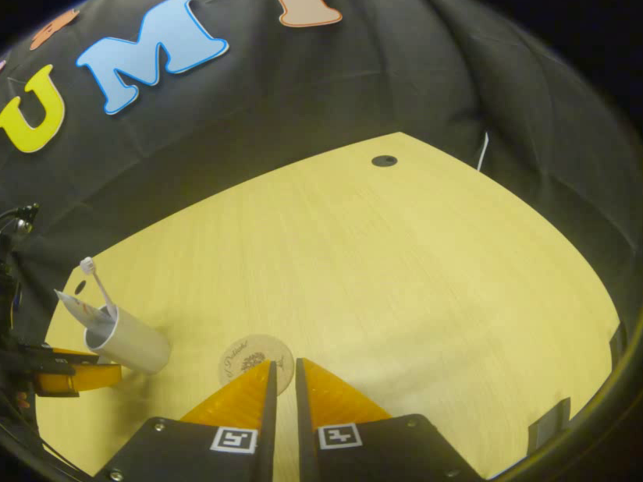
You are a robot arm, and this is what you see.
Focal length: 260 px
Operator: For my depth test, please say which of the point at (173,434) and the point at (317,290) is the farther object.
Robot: the point at (317,290)
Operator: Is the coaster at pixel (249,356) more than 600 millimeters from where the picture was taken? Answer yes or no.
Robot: no
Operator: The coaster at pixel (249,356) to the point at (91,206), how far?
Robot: 720 millimeters
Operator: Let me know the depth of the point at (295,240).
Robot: 393 millimeters
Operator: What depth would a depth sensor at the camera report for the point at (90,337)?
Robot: 189 millimeters
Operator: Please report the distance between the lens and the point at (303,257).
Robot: 362 millimeters
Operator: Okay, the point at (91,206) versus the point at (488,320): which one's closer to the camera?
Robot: the point at (488,320)
